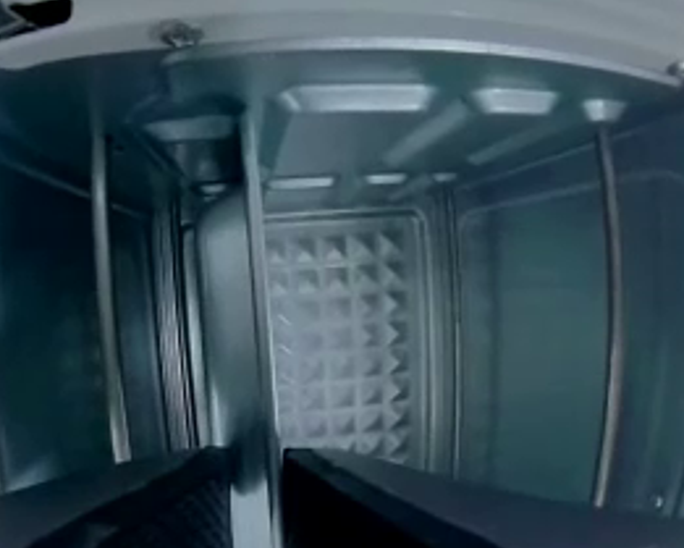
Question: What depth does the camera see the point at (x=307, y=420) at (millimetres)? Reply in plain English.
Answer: Measured from the camera, the point at (x=307, y=420) is 322 millimetres away.

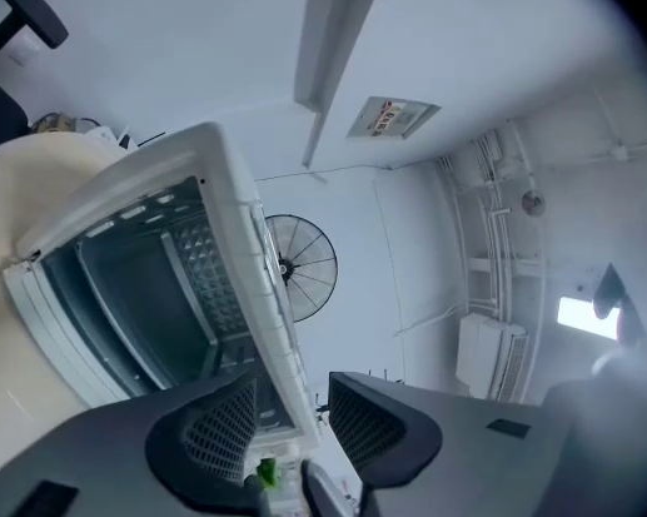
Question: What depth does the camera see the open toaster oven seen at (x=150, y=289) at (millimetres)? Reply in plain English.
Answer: Measured from the camera, the open toaster oven seen at (x=150, y=289) is 238 millimetres away.

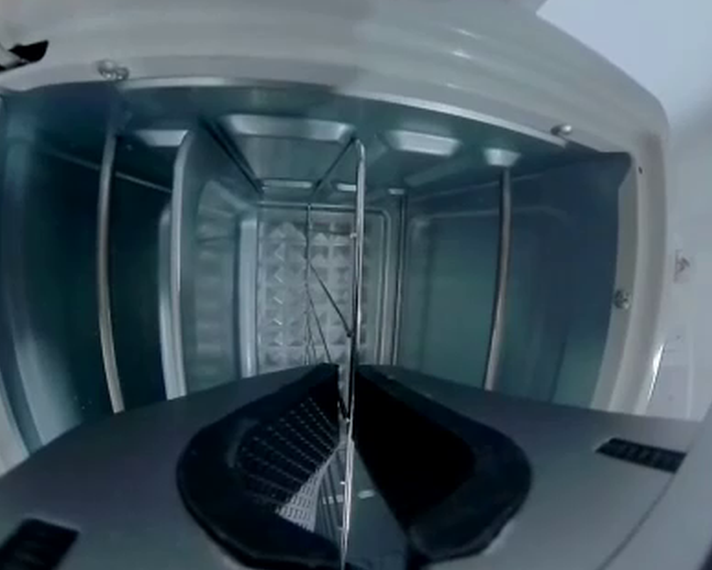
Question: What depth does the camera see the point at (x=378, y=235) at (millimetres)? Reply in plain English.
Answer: Measured from the camera, the point at (x=378, y=235) is 318 millimetres away.

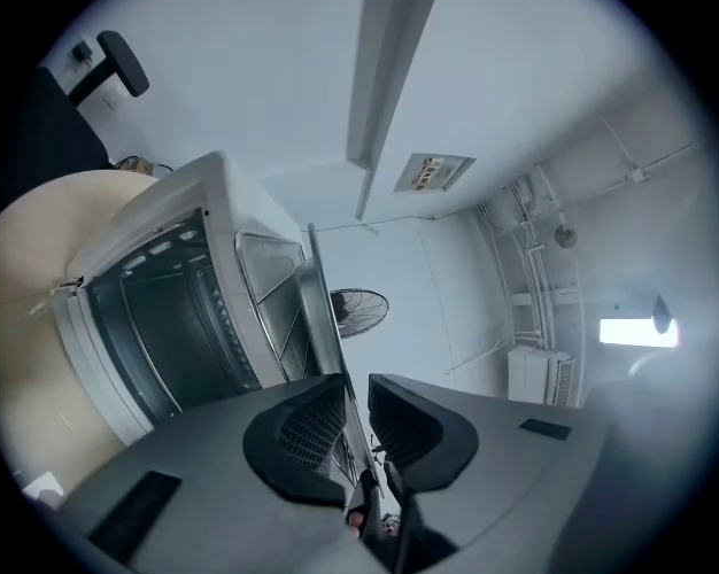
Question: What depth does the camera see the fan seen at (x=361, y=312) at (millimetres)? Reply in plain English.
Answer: Measured from the camera, the fan seen at (x=361, y=312) is 1325 millimetres away.

